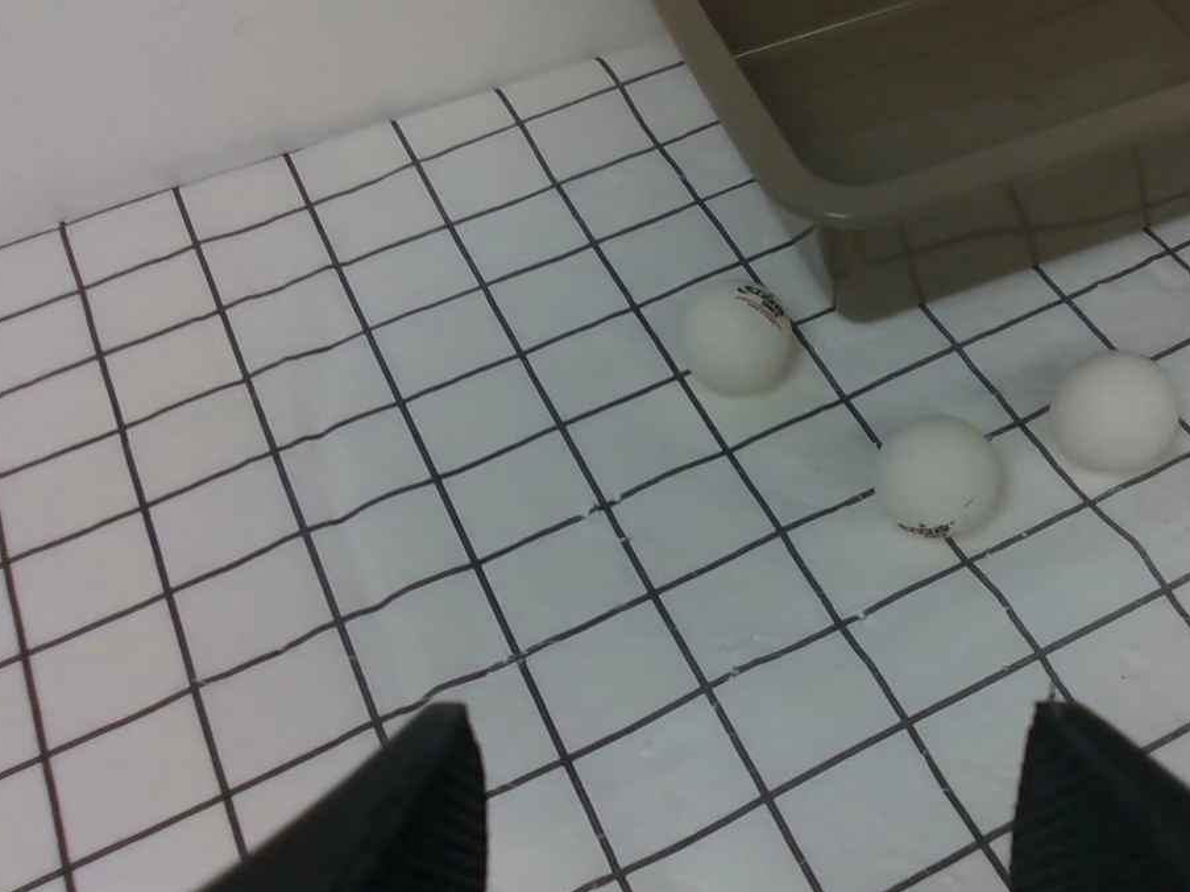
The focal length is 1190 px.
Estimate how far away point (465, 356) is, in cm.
45.5
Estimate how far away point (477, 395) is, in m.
0.444
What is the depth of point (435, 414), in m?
0.439
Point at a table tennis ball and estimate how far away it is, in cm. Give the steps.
Position in the image: (937, 465)
Opposite edges: (877, 476), (1002, 476)
Size in pixels = 1002 − 877 = 125 px
Real size ≈ 4.0 cm
Distance from the camera = focal length × real size / size in pixels = 1190 × 4.0 / 125 = 38.1 cm
